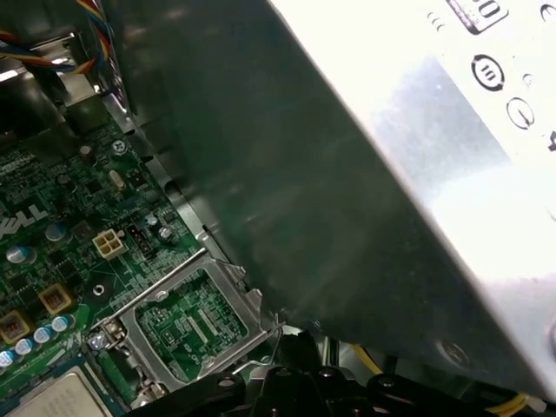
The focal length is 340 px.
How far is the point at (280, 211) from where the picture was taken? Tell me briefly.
Around 8.6 cm.

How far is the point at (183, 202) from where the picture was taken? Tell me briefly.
Around 18.4 cm.

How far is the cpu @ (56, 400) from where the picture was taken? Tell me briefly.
Around 13.9 cm.

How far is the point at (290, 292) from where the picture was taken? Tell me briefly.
Around 12.0 cm.

